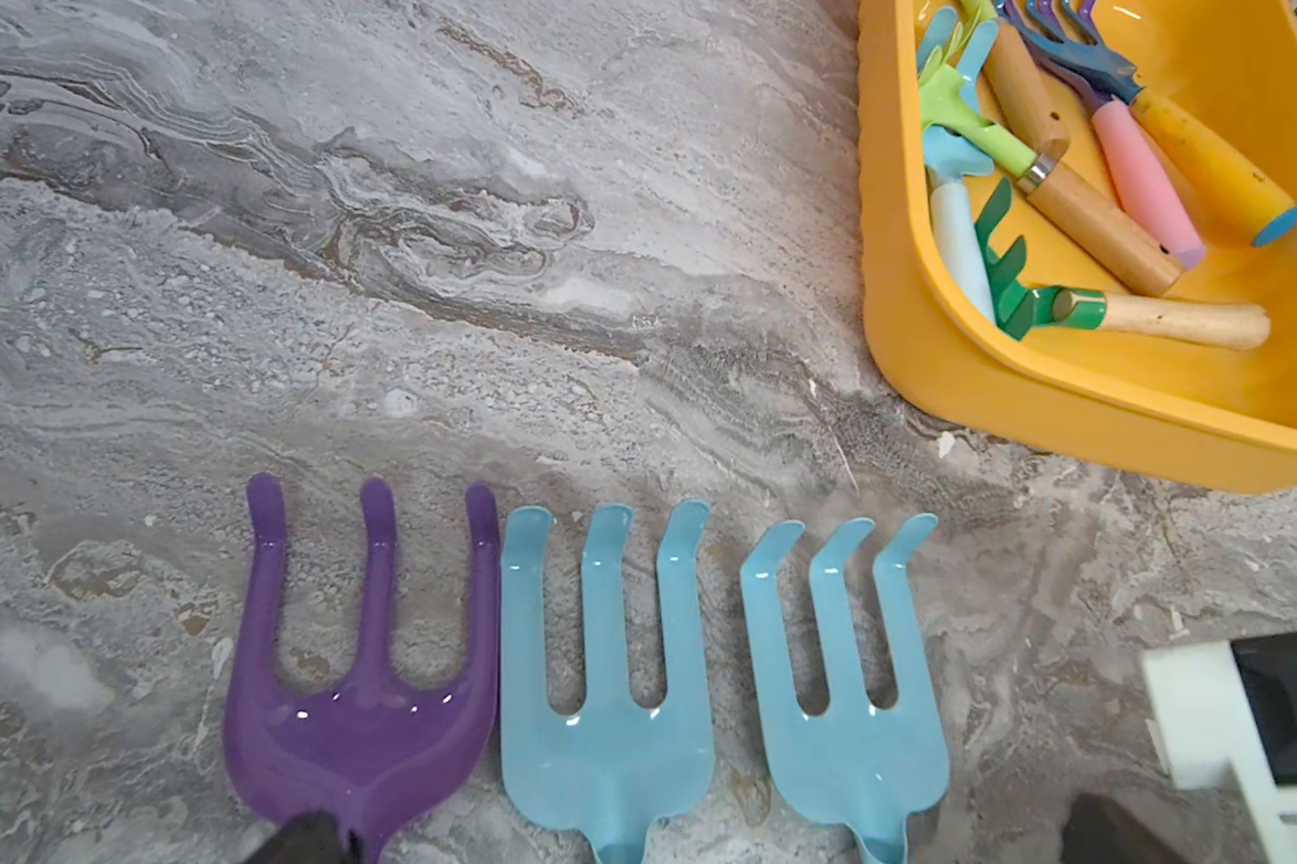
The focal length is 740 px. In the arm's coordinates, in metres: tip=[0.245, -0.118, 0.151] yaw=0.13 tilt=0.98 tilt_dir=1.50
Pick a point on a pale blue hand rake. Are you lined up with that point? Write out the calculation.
Pale blue hand rake: at (607, 768)
Going straight down, the gripper lands at: (569, 831)
Error right in the picture ≈ 0.010 m
Error up in the picture ≈ 0.015 m
Picture right, in the arm's axes = (cos(yaw), sin(yaw)) = (cos(0.13), sin(0.13)) = (0.992, 0.130)
Picture up, in the arm's axes = (-sin(yaw), cos(yaw)) = (-0.130, 0.992)
Move = error right × picture right + error up × picture up = 0.010 × (0.992, 0.130) + 0.015 × (-0.130, 0.992) = (0.008, 0.016) m
New position = tip + move = (0.245, -0.118) + (0.008, 0.016) = (0.253, -0.102) m
Distance to move = √(0.008² + 0.016²) = 0.018 m
Lined up (within 0.02 m)? 0.018 < 0.02, so yes
